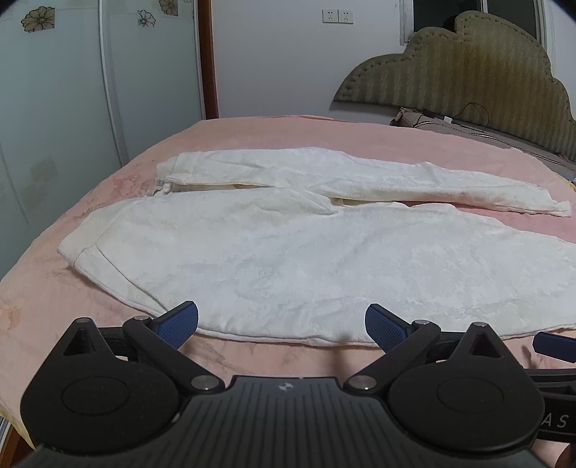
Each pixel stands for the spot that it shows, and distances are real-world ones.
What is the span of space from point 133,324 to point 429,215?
0.27 m

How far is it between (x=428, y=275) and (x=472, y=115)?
1.63 m

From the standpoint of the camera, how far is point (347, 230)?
23.2cm

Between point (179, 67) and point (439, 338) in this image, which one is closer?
point (439, 338)

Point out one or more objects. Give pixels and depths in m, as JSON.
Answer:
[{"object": "green headboard", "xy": [468, 72], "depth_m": 1.034}, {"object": "pants", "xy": [288, 259], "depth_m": 0.206}]

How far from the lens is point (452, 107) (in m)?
1.20

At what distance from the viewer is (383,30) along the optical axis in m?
1.08

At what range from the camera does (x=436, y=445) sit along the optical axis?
0.04 meters

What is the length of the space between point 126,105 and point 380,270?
43.08 inches

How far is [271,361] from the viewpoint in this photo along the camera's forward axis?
0.14m

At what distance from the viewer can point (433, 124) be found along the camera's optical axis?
3.443 ft

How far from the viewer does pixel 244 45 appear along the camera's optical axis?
1.28 m

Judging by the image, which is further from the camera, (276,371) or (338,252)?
(338,252)

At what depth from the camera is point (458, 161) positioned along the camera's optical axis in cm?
51.7

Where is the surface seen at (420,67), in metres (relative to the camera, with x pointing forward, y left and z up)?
(1.118, -0.761, 0.968)

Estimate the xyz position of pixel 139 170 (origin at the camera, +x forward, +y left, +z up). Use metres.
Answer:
(0.439, 0.274, 0.132)

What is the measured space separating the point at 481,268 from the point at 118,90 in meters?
1.15

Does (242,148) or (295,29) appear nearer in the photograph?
(242,148)
